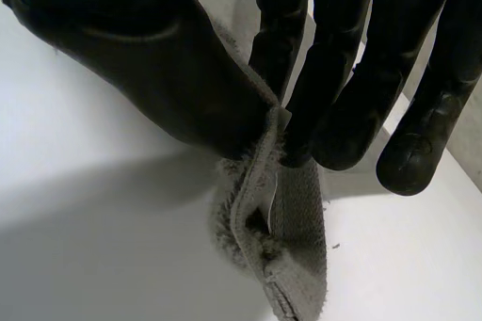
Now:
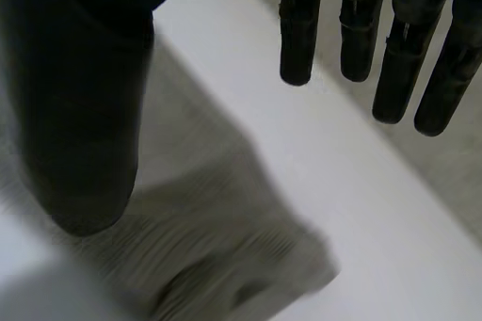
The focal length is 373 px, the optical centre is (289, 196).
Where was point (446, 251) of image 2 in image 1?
out of view
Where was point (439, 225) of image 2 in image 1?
out of view
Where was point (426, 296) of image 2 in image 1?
out of view
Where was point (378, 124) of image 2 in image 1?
hidden
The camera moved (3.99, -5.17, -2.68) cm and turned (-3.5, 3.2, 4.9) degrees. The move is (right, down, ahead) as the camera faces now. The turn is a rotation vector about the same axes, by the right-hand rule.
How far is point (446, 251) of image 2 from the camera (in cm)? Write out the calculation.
Same point in image 1: out of view, so can't triangulate
Estimated depth ≈ 55.2 cm
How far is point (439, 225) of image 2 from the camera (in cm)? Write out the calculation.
Same point in image 1: out of view, so can't triangulate
Estimated depth ≈ 59.8 cm
